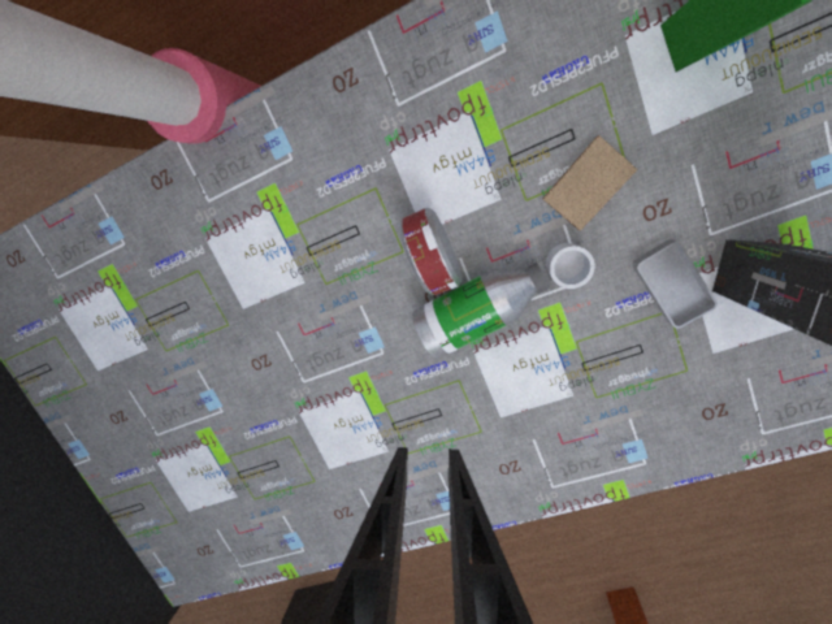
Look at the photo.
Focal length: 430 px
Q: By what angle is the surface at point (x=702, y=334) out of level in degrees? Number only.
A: 0
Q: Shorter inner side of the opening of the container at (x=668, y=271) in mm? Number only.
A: 43
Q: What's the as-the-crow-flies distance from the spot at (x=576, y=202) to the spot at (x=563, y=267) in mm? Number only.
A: 68
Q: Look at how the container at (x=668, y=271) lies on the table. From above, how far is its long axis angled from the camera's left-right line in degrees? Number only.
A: 53
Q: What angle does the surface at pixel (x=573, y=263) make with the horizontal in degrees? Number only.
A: 0
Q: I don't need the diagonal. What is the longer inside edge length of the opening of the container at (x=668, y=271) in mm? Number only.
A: 81
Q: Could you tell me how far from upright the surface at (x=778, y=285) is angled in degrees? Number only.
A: 0
